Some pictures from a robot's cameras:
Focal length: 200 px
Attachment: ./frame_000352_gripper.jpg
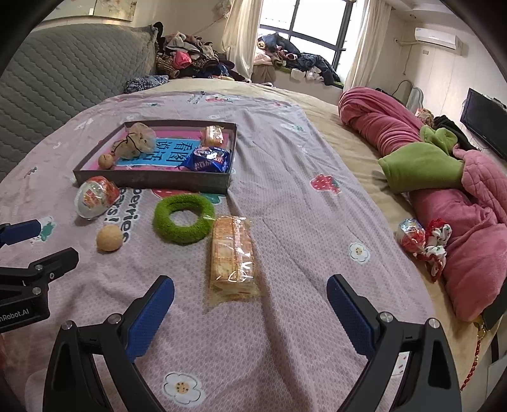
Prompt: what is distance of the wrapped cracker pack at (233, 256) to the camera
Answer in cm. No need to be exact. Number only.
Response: 18

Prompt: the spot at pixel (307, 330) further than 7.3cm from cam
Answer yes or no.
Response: Yes.

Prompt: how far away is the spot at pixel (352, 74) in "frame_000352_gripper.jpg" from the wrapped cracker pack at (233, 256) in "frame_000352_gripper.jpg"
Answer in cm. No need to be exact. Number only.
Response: 306

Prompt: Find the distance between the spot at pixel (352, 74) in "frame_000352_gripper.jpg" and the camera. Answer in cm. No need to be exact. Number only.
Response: 187

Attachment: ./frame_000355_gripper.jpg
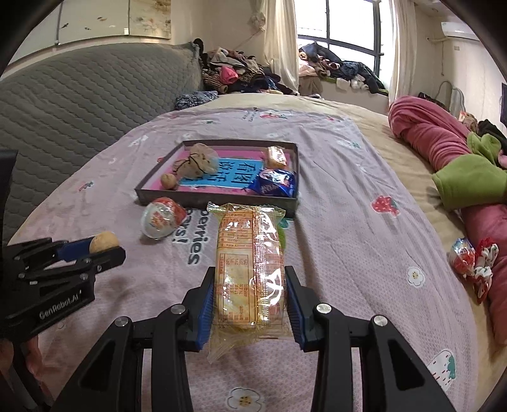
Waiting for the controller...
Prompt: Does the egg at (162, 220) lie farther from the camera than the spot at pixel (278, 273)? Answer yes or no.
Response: Yes.

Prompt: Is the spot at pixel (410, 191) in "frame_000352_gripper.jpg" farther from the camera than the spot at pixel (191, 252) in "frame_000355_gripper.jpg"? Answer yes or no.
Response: Yes.

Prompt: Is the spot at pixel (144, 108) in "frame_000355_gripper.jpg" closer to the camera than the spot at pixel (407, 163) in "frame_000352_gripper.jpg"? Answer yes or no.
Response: No.

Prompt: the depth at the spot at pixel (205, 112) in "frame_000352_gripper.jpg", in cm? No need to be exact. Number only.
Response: 52

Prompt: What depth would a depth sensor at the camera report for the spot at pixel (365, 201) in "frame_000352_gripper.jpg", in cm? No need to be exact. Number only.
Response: 33

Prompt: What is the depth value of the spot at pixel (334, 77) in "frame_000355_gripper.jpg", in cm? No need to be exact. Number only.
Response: 195

